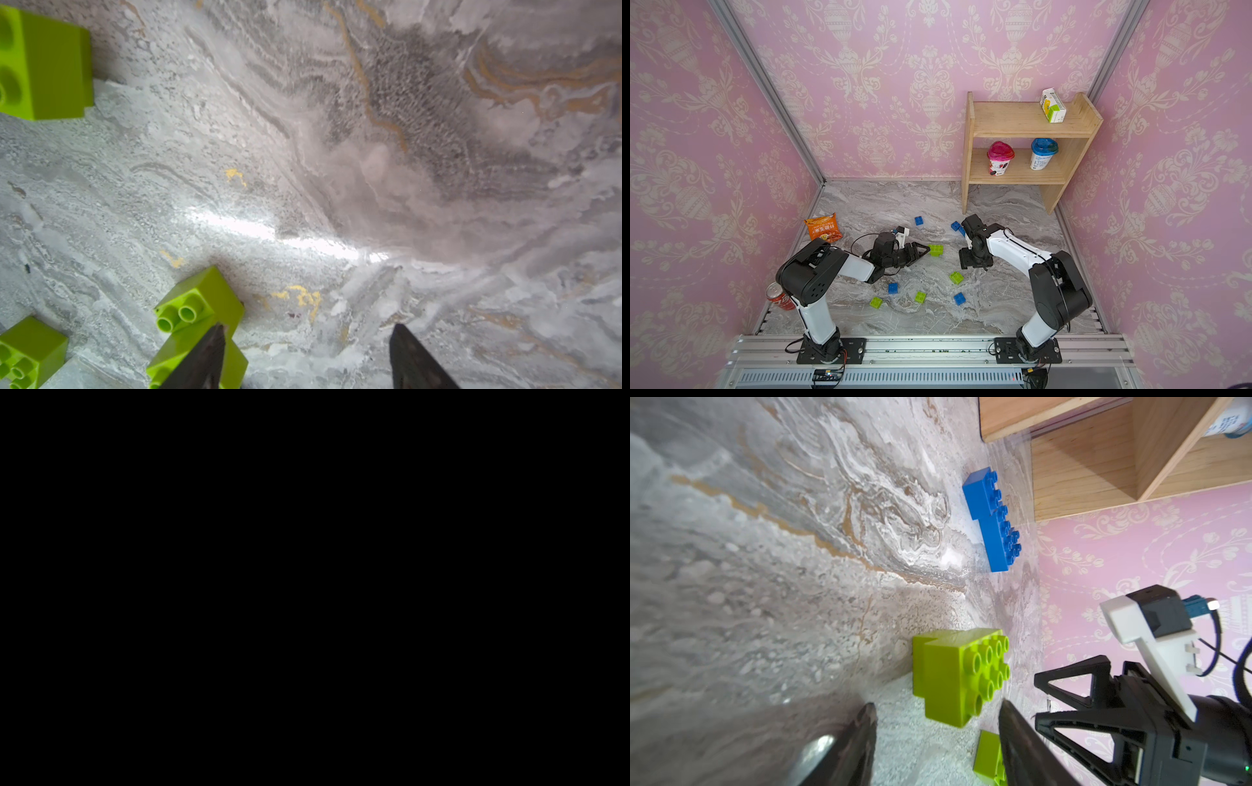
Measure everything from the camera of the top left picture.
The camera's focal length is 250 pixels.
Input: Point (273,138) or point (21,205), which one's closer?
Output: point (273,138)
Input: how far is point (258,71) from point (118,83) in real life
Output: about 6.8 cm
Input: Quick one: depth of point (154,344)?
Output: about 16.6 cm
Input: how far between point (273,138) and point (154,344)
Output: about 15.5 cm
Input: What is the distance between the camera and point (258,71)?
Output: about 10.7 cm
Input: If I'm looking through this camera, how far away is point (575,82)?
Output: about 9.6 cm
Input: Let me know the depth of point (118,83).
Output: about 11.6 cm
